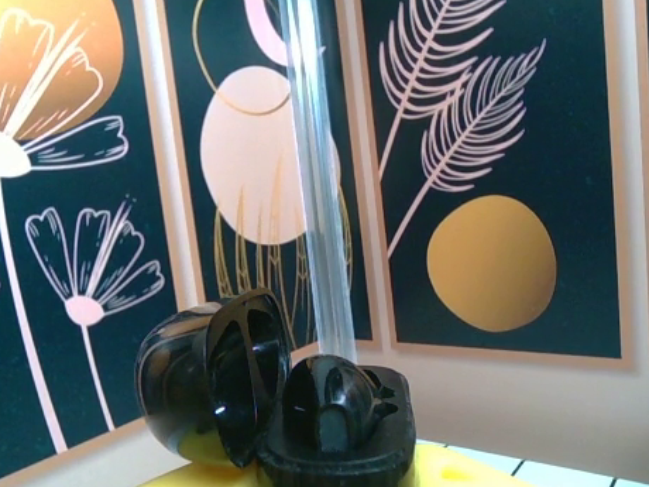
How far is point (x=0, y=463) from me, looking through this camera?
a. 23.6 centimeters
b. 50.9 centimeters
b
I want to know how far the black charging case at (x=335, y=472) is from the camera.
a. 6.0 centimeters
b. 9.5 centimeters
a
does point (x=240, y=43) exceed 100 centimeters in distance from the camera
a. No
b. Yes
a
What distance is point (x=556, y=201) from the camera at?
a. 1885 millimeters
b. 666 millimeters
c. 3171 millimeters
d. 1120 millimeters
b
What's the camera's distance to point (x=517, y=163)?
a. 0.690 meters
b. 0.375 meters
a
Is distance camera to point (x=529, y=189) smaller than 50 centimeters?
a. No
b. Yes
a
